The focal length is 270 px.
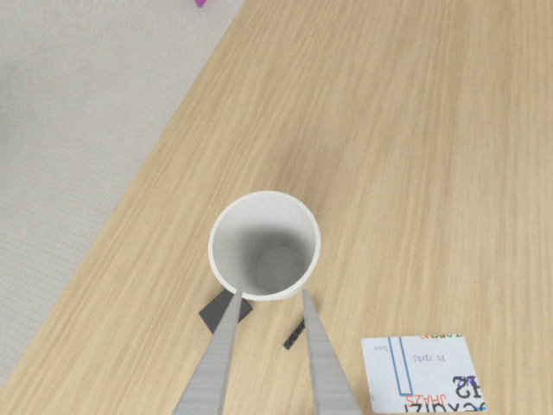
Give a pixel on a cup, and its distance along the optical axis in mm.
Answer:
(264, 245), 271 mm

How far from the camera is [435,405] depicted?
0.693ft

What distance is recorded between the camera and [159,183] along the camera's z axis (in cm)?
34.4

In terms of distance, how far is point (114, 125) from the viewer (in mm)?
1406

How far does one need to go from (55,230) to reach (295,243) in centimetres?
134.6

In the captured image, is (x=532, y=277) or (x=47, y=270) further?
(x=47, y=270)

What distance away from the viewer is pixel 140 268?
11.72 inches

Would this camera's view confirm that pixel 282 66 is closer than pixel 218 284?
No

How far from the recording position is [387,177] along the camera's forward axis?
30.3cm

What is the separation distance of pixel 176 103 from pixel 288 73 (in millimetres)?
1205

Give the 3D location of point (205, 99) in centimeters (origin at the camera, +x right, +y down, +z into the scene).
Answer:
(-10.7, -16.1, 40.0)

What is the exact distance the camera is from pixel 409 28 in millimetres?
404

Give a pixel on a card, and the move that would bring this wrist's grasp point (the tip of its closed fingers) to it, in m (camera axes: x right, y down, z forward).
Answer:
(421,374), offset (0.122, 0.107, 0.119)

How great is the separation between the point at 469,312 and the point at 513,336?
0.035 m

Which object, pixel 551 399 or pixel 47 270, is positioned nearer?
pixel 551 399

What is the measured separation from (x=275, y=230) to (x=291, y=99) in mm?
214

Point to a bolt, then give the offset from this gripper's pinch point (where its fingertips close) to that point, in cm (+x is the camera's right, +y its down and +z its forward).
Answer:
(295, 335), offset (1.8, 8.2, 13.6)

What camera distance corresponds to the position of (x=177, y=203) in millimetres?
328

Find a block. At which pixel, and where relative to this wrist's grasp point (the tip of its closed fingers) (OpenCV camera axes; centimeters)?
[219, 309], offset (-5.3, 6.4, 15.0)

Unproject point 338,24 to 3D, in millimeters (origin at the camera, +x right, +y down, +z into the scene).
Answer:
(100, -296, 432)

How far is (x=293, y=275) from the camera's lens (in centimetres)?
26.7
